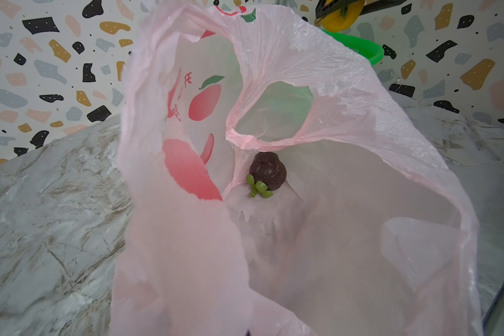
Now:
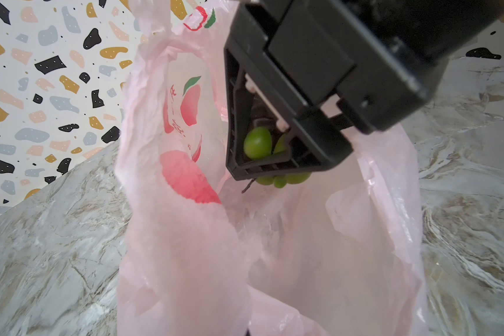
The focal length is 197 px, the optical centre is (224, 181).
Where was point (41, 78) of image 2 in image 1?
[27, 38]
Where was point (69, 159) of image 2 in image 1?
[46, 132]
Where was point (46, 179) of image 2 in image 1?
[16, 150]
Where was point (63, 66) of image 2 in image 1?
[56, 29]
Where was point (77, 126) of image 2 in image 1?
[62, 98]
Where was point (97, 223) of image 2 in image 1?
[79, 206]
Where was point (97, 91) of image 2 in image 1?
[90, 65]
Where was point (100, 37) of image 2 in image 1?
[102, 9]
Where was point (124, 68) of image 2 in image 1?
[124, 47]
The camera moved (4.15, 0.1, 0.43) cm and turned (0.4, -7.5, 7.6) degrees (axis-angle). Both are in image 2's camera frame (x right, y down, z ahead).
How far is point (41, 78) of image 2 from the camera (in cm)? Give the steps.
Match in image 1: (27, 38)
Lens distortion: small, but non-square pixels can throw off triangulation
Estimated depth ≈ 45.3 cm
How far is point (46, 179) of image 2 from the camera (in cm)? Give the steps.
Match in image 1: (16, 150)
Lens distortion: small
Corrected for the turn = (16, 150) rotated by (-0.4, 7.5, -7.6) degrees = (62, 178)
Parallax in x = 62 - 46 = 16 px
Pixels from centre = 62 - 224 = -162 px
Depth = (focal length · move right - pixels from centre · move ahead) / parallax = (197 · 4.15 - (-162) · 0.43) / 16 = (817.55 - (-69.66)) / 16 = 887.21 / 16 = 55.5 cm
